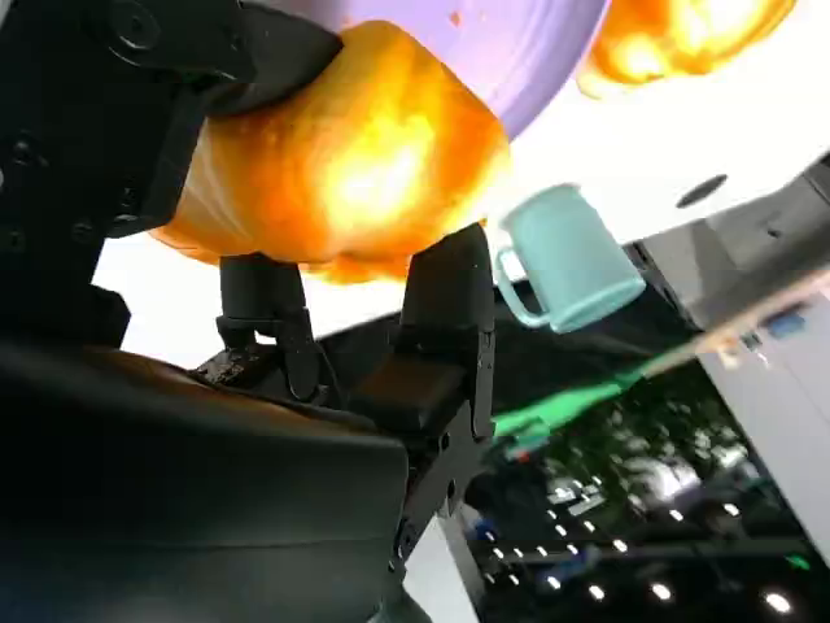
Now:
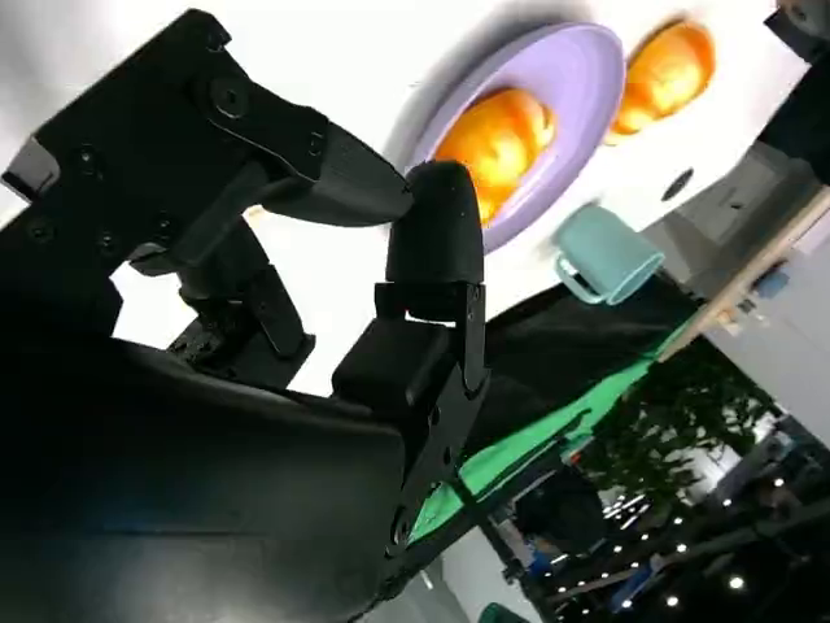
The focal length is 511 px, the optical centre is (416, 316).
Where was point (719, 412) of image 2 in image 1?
[692, 432]
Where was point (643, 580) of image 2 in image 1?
[577, 567]
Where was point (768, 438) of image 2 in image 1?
[735, 465]
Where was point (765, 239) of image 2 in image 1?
[793, 274]
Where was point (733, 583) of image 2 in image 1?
[657, 589]
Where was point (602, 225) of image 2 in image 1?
[571, 220]
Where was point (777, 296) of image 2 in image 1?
[787, 339]
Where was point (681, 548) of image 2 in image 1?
[621, 546]
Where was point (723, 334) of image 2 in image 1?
[717, 363]
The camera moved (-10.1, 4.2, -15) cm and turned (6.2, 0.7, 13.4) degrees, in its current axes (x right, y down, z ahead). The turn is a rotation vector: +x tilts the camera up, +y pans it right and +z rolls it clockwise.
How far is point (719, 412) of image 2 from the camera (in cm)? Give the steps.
Same point in image 1: (692, 432)
Lens distortion: small
Corrected for the turn = (692, 432) rotated by (-6.2, -0.7, -13.4) degrees = (717, 422)
Shift in y = 422 - 412 = 10 px
Pixels from centre = 422 - 316 = 106 px
Depth = (focal length × move down - pixels from centre × move ahead) / shift = (511 × 4.2 - 106 × (-15)) / 10 = (2146.2 - (-1590)) / 10 = 3736.2 / 10 = 373.6 cm
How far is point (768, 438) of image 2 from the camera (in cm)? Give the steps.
Same point in image 1: (735, 465)
Lens distortion: small
Corrected for the turn = (735, 465) rotated by (-6.2, -0.7, -13.4) degrees = (769, 445)
Shift in y = 445 - 438 = 7 px, too small to triangulate
Estimated depth ≈ 438.2 cm
